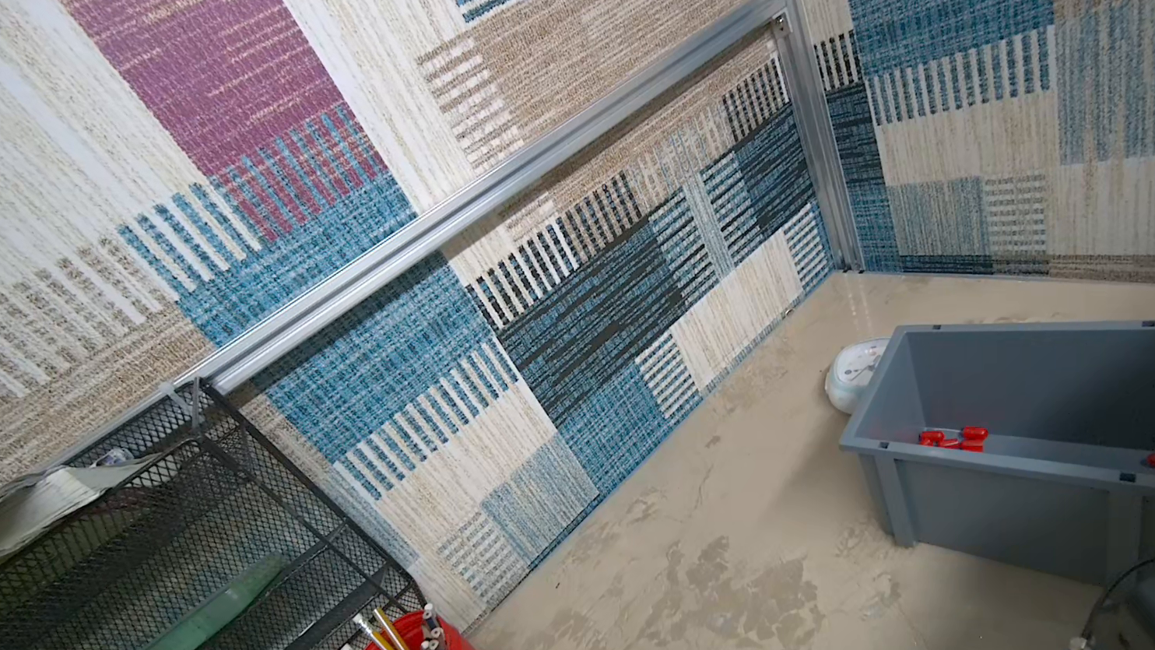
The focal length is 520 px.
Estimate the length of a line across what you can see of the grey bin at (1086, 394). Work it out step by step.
True size ≈ 17.9 cm
Edge pixels: (1069, 323), (1074, 577)
Size in pixels = √((1074 − 1069)² + (577 − 323)²) = 254 px
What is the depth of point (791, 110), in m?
0.772
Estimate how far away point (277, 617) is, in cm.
53.0
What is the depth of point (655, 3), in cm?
61.9
